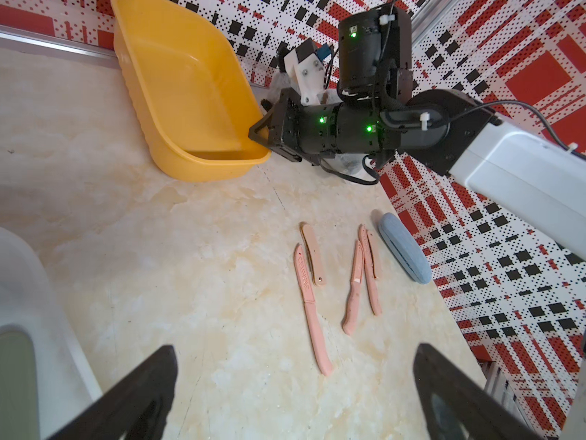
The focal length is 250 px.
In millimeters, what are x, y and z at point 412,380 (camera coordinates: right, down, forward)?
(198, 248, 410)

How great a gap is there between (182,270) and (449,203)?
24.19 inches

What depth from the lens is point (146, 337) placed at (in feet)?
0.770

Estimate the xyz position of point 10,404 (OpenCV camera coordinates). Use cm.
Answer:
(-19.7, 12.0, 17.2)

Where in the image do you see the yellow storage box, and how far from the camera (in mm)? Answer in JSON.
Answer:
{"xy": [197, 168], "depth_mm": 292}

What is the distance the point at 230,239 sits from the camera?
32.9 cm

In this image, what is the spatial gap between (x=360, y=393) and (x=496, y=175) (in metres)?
0.304

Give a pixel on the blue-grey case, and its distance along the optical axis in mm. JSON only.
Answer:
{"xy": [405, 253], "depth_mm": 509}

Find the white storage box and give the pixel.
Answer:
(52, 304)

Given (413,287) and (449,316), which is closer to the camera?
(413,287)

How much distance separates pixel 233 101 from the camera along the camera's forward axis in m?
0.409

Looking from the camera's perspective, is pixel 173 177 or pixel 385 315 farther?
pixel 385 315

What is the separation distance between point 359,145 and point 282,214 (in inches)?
6.67

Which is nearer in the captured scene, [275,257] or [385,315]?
[275,257]

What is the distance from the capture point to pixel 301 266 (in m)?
0.373

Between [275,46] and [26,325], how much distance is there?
1.753 feet

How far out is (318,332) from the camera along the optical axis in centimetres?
33.9

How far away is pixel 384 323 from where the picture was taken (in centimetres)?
42.9

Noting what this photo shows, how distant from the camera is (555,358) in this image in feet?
1.681

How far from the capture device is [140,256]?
26.0 cm
